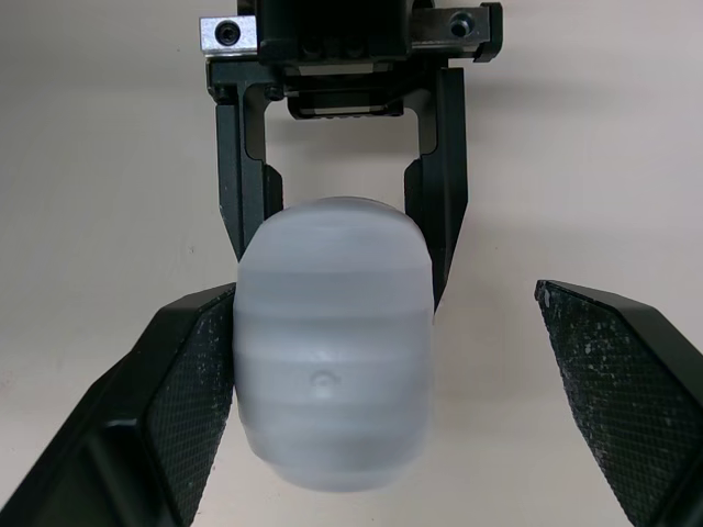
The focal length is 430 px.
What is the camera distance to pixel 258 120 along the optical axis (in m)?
0.130

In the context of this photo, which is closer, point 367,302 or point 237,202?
point 367,302

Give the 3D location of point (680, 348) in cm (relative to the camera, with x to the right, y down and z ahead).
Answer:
(5.0, 1.3, 6.5)

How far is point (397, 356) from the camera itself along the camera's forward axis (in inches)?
3.09

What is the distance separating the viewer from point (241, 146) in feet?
0.403

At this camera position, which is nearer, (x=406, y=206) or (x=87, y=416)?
(x=87, y=416)

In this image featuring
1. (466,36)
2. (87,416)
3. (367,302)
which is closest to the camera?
(87,416)

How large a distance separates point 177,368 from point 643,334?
0.072 m

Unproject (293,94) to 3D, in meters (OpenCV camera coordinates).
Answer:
(-0.020, -0.058, 0.144)

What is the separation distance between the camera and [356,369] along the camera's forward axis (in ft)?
0.248

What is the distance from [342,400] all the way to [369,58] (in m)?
0.079

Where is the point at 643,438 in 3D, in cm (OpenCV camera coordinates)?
(4.5, 2.7, 6.6)

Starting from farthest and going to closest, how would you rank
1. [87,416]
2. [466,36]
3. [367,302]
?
[466,36]
[367,302]
[87,416]

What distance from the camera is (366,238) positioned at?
0.264 ft

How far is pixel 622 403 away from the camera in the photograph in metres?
0.071

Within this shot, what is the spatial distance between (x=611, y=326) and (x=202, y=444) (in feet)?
0.242

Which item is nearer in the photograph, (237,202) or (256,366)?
(256,366)

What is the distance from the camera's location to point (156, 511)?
6.3 cm

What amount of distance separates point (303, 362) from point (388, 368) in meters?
0.015

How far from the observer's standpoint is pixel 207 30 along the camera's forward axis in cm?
11.3

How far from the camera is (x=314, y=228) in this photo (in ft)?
0.264

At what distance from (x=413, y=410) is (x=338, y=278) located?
2.9 centimetres
